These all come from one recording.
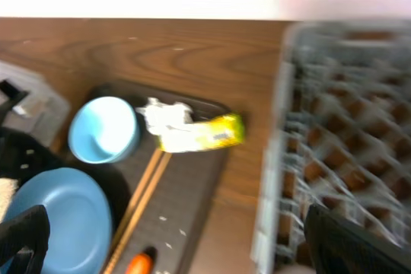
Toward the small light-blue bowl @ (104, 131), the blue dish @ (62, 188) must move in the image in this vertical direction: up.
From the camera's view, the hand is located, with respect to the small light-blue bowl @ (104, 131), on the right.
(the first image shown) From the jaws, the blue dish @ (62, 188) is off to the left as seen in the photo.
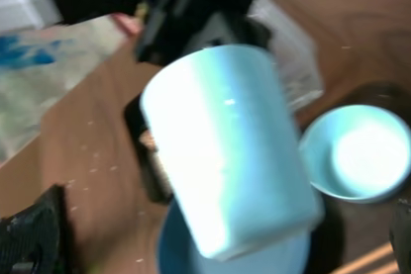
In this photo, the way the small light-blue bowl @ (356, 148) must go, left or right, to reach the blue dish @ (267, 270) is left.
